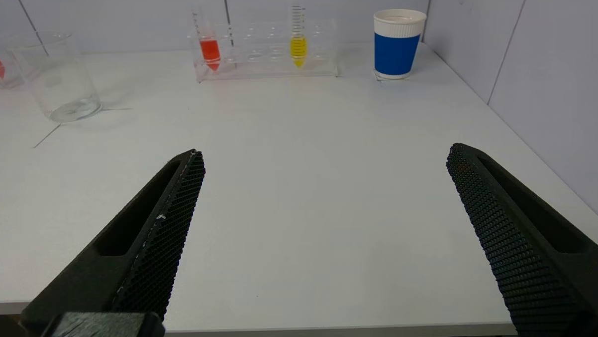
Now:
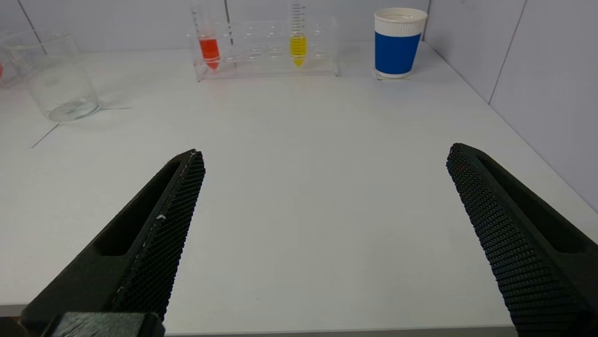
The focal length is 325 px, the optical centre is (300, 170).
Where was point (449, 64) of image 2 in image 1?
[448, 64]
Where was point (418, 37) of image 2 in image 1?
[417, 38]
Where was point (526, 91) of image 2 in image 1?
[524, 92]
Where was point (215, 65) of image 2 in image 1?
[215, 66]
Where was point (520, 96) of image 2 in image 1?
[518, 97]
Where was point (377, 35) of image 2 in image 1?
[376, 36]
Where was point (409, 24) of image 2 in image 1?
[408, 25]
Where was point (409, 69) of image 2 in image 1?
[408, 70]
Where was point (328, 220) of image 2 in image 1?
[327, 219]
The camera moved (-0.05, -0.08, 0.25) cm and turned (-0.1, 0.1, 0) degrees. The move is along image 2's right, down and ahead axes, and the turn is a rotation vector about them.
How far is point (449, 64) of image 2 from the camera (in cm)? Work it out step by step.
Same point in image 1: (448, 64)
Lens distortion: small
Corrected for the turn = (448, 64) rotated by (0.1, -0.1, 0) degrees = (447, 63)
Parallax in x = 447 − 449 = -2 px, too small to triangulate
Estimated depth ≈ 55.8 cm
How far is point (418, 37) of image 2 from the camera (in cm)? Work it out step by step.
Same point in image 1: (417, 38)
Lens distortion: small
Corrected for the turn = (417, 38) rotated by (0.1, -0.1, 0) degrees = (416, 37)
Parallax in x = 416 − 418 = -2 px, too small to triangulate
Estimated depth ≈ 47.9 cm
